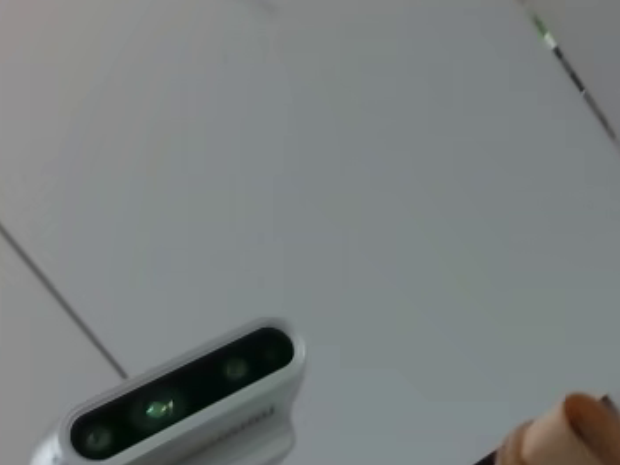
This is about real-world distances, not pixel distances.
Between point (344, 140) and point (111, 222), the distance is 0.18 m.
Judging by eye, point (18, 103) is 0.76 m from the camera.
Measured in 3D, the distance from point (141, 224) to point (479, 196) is 0.26 m.
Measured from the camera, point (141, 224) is 0.78 m away.
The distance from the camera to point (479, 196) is 0.82 m.
